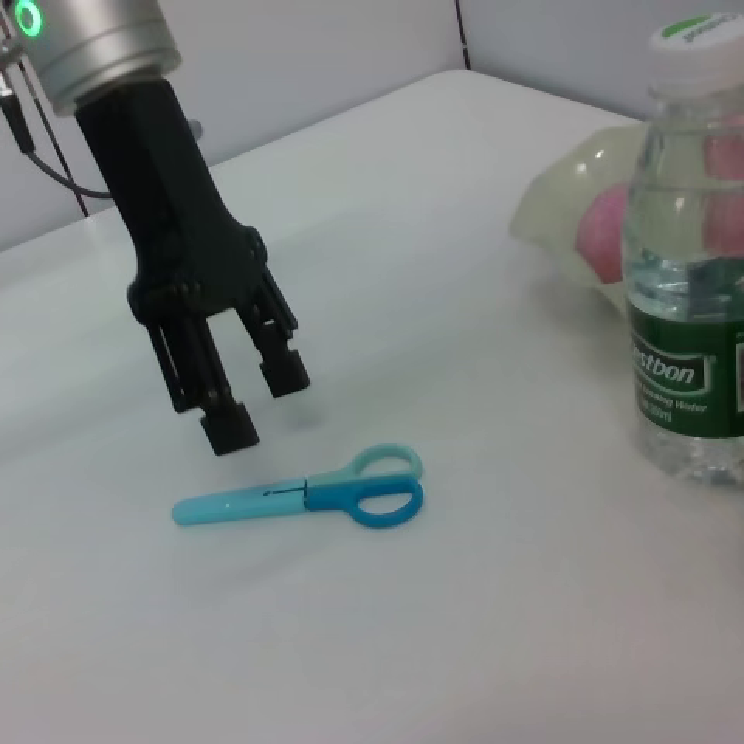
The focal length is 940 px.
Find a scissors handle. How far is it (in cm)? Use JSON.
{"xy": [343, 489], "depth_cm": 43.5}
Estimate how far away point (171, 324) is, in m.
0.39
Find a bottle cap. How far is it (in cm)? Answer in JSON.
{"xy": [698, 53], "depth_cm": 30.0}
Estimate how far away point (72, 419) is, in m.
0.57
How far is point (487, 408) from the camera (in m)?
0.47
